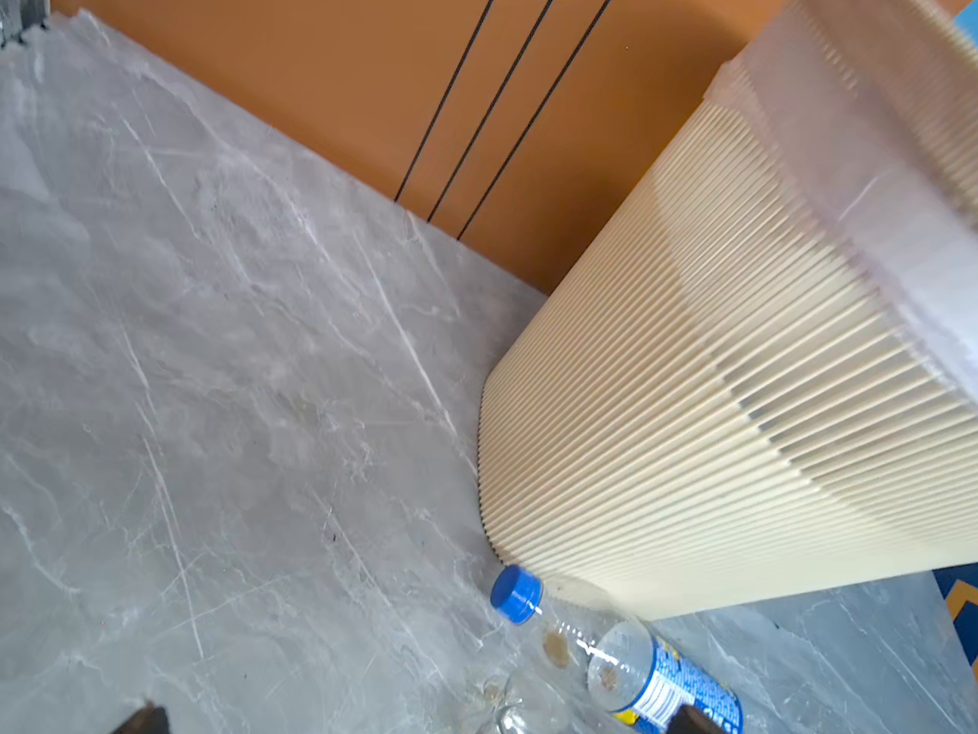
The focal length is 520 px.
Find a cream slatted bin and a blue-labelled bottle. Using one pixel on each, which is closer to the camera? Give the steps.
Cream slatted bin: at (838, 373), depth ≈ 19.1 cm
Blue-labelled bottle: at (598, 651), depth ≈ 32.4 cm
Depths: 19.1 < 32.4
Answer: cream slatted bin
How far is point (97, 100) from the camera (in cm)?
38.9
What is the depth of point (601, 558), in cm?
33.4
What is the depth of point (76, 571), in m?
0.254
